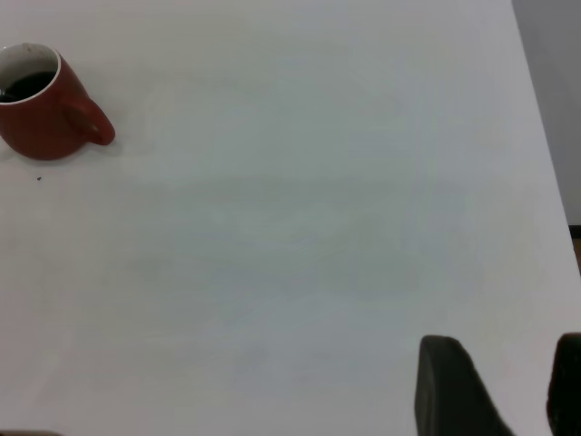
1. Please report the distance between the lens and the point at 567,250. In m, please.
0.52 m.
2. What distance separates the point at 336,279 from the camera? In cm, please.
51 cm.
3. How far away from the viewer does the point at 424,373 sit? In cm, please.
12 cm.
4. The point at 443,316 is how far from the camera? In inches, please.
19 in.
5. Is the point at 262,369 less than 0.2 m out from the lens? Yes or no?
No.
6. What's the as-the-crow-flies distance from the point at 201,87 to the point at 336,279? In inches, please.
11 in.
